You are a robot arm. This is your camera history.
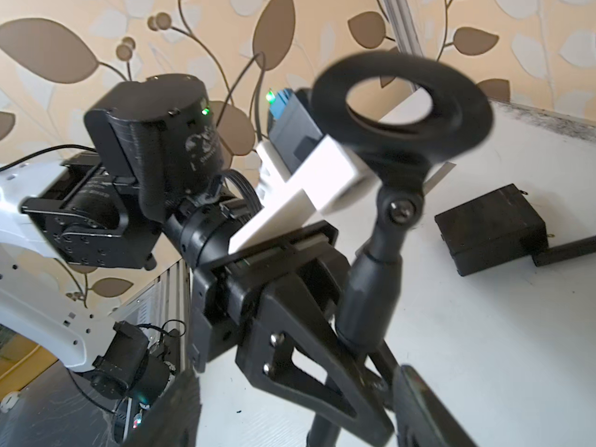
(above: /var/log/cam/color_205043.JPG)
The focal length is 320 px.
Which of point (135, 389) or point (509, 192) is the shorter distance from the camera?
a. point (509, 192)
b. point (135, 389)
a
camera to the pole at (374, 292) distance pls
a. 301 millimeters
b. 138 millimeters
b
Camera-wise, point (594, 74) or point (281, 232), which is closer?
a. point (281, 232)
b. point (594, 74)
a
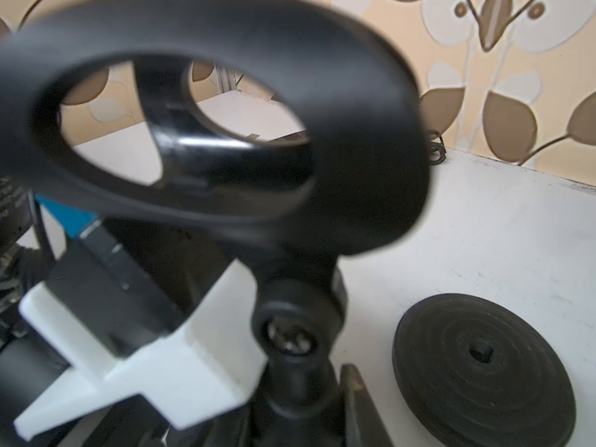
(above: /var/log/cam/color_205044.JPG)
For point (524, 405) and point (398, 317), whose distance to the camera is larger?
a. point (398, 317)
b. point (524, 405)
a
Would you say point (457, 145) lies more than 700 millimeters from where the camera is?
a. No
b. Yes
a
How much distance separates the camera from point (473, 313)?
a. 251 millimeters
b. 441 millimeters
a
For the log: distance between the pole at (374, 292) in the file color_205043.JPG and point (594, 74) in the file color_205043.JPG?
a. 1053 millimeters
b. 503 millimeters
b
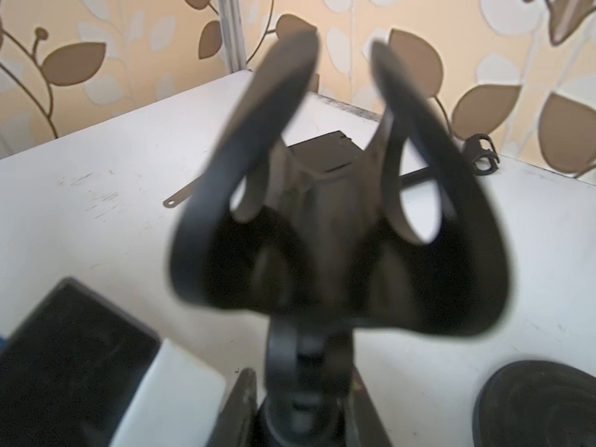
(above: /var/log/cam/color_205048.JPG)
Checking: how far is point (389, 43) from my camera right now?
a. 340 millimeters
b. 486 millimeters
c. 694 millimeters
b
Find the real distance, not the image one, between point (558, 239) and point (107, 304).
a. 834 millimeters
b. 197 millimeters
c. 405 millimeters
c
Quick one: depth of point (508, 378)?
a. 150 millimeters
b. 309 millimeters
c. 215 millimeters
c
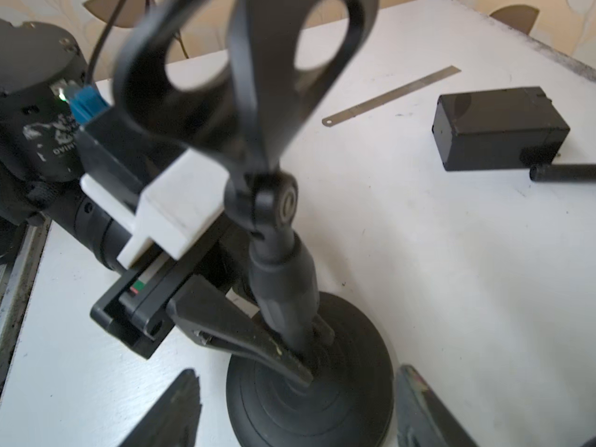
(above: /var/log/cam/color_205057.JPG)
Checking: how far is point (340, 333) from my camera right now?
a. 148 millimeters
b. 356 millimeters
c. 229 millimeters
c
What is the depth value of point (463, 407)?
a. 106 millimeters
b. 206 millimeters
b
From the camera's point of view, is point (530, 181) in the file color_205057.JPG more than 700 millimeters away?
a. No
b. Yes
a
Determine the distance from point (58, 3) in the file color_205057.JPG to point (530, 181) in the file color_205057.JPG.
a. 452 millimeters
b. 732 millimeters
b
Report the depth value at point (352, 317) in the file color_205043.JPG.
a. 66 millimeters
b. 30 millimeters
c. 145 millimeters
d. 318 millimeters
c
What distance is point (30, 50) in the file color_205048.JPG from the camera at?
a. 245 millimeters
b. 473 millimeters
b
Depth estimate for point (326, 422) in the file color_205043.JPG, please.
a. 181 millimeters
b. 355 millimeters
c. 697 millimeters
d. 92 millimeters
a
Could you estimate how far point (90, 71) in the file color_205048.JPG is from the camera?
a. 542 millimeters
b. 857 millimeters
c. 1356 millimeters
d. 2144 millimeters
a
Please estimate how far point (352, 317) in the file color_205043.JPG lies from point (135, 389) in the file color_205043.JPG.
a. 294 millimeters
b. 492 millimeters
b
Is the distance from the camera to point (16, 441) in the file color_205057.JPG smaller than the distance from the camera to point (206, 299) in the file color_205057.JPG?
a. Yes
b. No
b
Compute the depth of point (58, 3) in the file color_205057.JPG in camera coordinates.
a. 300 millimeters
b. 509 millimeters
b
